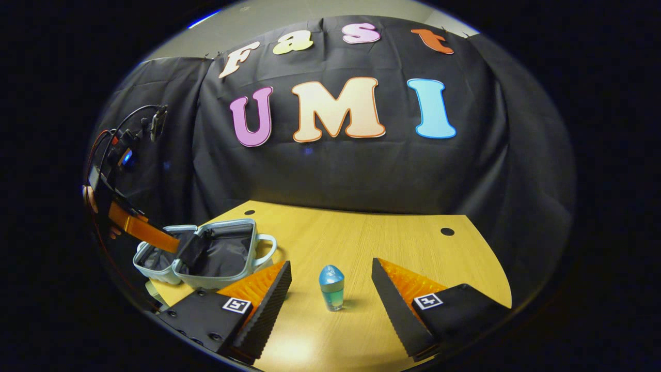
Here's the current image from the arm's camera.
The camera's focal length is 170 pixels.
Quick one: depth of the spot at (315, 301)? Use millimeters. 281
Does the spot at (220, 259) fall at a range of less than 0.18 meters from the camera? No.
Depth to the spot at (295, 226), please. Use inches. 23.9
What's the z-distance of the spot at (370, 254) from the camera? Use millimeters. 432
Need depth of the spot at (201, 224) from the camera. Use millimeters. 922
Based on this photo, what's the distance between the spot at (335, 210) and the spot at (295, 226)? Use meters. 0.199
